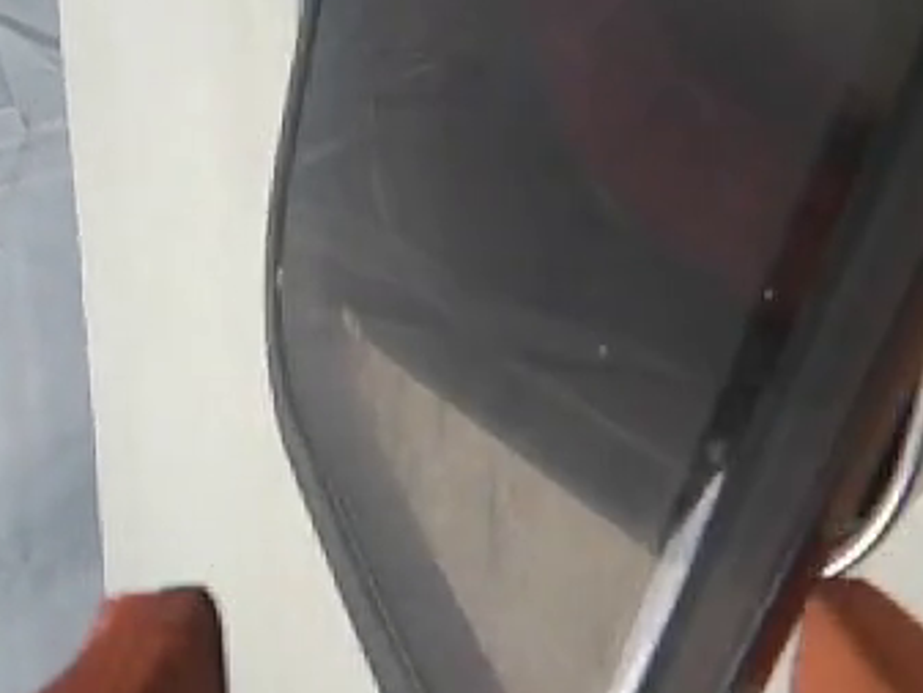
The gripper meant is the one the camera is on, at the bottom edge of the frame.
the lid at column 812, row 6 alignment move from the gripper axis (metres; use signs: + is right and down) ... (0.026, -0.056)
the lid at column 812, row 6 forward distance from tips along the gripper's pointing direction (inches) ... 0.8
